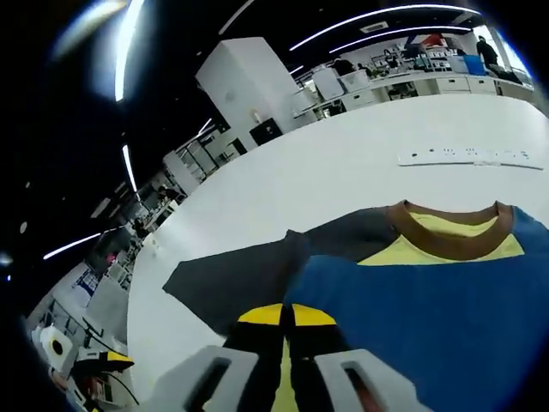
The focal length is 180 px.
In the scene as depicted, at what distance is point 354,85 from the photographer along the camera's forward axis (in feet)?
4.858

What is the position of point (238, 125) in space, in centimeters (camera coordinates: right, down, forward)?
(-75.0, -153.1, 256.5)

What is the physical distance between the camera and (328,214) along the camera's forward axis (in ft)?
0.763

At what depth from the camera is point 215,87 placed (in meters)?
2.136

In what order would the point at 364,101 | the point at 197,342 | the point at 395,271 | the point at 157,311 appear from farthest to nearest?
the point at 364,101
the point at 157,311
the point at 197,342
the point at 395,271

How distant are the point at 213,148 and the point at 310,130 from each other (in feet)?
18.563

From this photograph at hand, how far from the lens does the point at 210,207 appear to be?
61.2 cm

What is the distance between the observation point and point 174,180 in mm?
5309

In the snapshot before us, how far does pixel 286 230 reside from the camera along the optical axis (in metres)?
0.255

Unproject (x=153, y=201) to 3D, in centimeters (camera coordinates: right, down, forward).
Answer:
(-440.7, -65.0, 488.0)

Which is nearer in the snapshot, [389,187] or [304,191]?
[389,187]

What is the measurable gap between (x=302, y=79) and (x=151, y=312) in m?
5.837

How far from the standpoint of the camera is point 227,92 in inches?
84.56

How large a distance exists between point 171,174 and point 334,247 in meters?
6.571

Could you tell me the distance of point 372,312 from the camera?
10.7cm

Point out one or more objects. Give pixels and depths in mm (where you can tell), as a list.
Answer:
- brown collar [446,233]
- blue sleeve [412,318]: 86 mm
- white power strip [467,156]

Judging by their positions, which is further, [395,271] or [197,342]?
[197,342]

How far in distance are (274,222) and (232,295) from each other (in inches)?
5.24
